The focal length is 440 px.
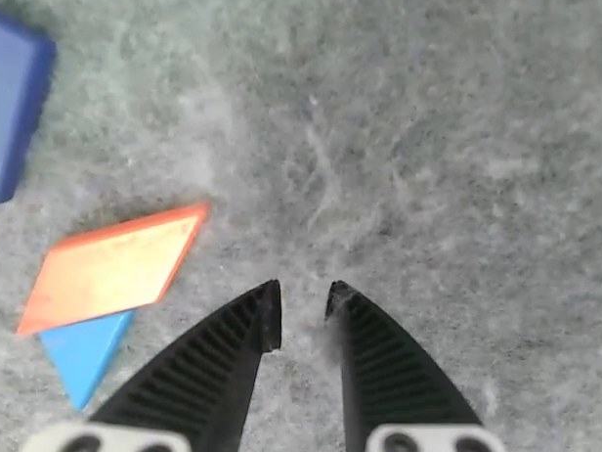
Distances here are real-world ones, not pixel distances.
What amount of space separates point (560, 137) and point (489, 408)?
0.091m

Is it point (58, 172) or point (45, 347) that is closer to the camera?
point (58, 172)

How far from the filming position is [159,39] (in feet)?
0.386

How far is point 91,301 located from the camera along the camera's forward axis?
0.443 feet

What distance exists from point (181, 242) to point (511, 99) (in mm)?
99

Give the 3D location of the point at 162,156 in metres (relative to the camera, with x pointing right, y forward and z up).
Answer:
(-0.040, 0.127, 0.020)

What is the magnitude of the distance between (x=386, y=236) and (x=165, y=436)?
81 millimetres

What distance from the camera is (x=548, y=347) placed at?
5.51 inches

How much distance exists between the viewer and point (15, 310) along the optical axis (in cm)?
14.9

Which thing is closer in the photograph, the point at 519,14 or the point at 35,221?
the point at 519,14

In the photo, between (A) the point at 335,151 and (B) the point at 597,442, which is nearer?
(A) the point at 335,151

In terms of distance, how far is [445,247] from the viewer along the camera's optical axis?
0.131m

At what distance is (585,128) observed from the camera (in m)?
0.118

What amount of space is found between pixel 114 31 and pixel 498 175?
0.365ft

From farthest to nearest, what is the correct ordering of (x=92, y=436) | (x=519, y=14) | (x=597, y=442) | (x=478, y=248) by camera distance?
(x=597, y=442)
(x=478, y=248)
(x=519, y=14)
(x=92, y=436)

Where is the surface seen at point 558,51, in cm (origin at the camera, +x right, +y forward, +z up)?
(6.6, 11.2, 4.5)

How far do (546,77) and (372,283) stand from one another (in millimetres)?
74

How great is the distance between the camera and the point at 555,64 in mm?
113

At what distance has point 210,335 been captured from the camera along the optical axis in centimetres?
10.5

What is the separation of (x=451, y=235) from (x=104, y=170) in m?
0.104

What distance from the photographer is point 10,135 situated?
0.120m

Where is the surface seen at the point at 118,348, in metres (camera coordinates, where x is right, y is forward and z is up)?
(-0.062, 0.152, -0.042)

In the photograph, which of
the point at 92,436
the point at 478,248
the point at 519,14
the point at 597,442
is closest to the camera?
the point at 92,436
